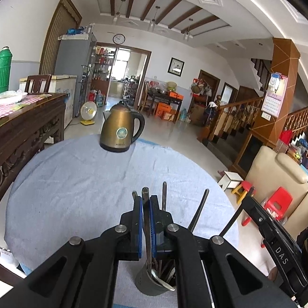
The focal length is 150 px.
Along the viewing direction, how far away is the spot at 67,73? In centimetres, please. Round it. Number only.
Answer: 224
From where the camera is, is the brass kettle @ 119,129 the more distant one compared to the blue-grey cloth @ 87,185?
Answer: yes
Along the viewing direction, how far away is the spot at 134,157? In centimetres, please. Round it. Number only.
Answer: 68
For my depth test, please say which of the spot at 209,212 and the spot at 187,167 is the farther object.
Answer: spot at 187,167
